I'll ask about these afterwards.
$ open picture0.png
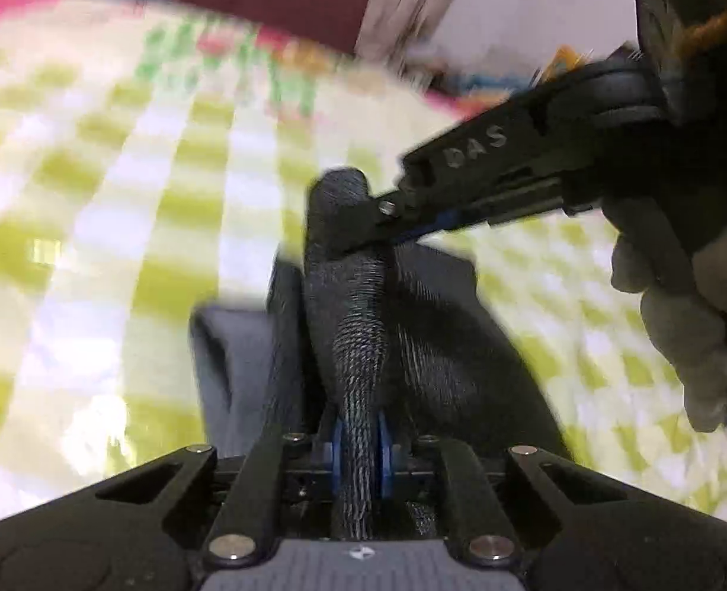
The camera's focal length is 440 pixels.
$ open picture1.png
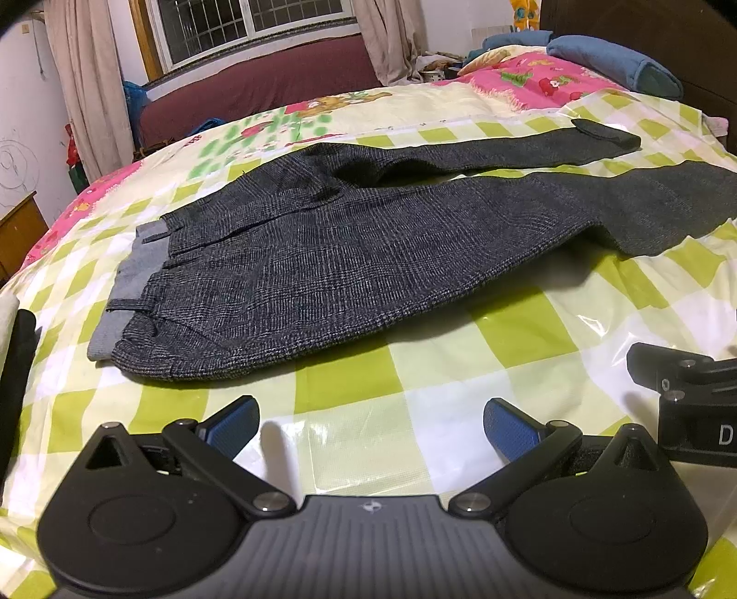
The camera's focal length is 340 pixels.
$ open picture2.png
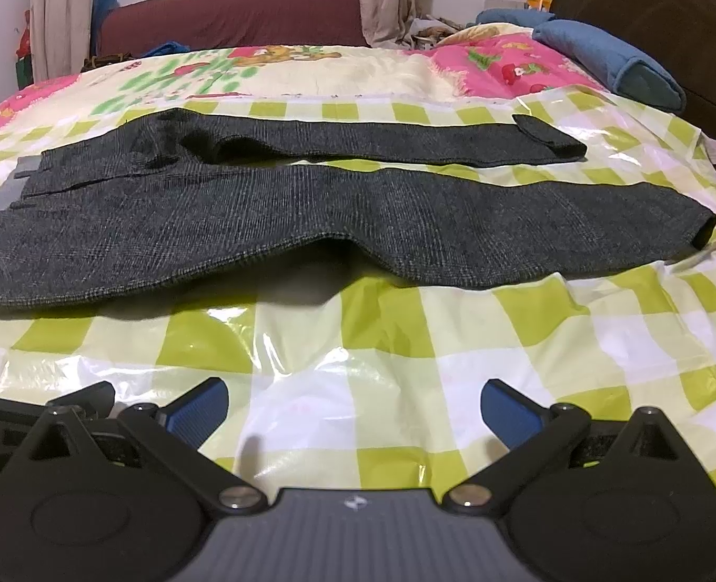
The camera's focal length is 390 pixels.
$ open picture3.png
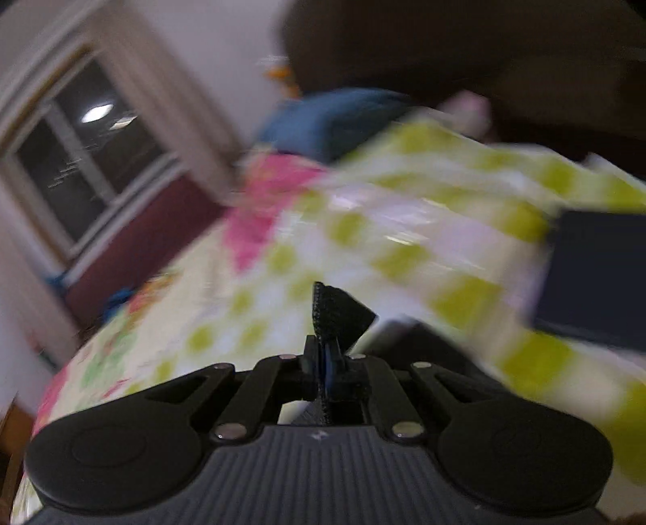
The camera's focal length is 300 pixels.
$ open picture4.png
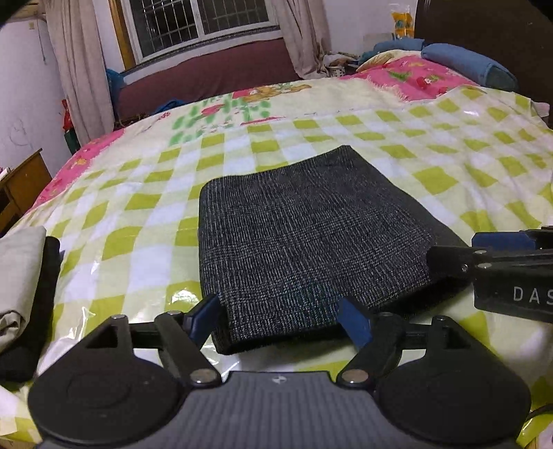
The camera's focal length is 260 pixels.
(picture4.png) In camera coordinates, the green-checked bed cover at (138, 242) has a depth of 29 centimeters.
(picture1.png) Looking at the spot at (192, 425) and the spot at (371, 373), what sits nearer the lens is the spot at (192, 425).
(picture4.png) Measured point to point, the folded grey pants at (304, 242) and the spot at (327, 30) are 233 centimeters apart.
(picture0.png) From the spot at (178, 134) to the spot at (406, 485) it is 45 centimeters.
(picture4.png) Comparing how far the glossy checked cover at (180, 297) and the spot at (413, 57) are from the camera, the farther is the spot at (413, 57).
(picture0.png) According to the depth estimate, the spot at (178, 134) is 43 centimeters from the camera.
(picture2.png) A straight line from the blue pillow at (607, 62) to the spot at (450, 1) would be 175 centimeters long.
